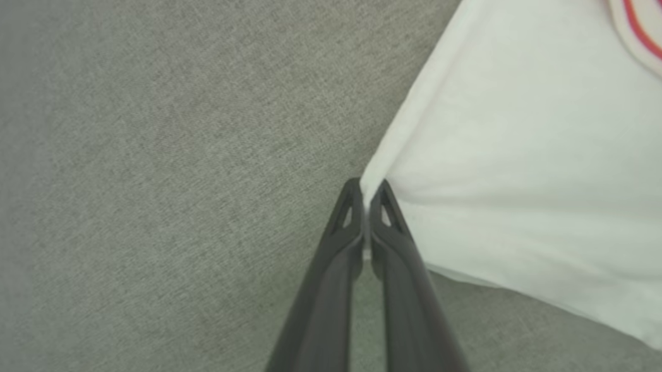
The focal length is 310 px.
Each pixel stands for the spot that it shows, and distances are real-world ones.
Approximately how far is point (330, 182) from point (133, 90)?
0.102 m

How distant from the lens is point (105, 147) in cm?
14.9

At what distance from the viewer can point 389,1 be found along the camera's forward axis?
0.112 metres

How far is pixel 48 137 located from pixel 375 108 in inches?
6.54

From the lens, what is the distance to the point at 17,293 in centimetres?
17.2

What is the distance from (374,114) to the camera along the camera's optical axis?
0.379 feet

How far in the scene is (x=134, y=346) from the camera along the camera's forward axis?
15.0 cm

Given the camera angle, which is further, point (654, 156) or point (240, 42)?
point (240, 42)

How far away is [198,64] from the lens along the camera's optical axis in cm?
13.4

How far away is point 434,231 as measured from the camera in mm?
112

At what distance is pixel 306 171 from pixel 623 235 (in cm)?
11.6

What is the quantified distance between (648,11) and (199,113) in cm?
17.3

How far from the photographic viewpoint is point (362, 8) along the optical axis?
115 millimetres

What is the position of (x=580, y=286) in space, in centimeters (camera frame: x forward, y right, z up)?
(10.3, 8.9, -3.6)

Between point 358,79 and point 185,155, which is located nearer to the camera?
point 358,79

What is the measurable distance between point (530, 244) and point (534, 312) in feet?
0.084

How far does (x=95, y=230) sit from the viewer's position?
153 millimetres

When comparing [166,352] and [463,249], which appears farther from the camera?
[166,352]

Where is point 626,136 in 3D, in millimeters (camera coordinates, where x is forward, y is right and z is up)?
(94, 101, 17)

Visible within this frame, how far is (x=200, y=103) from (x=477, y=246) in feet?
0.415

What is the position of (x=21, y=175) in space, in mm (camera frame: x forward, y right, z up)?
(167, -163, 5)
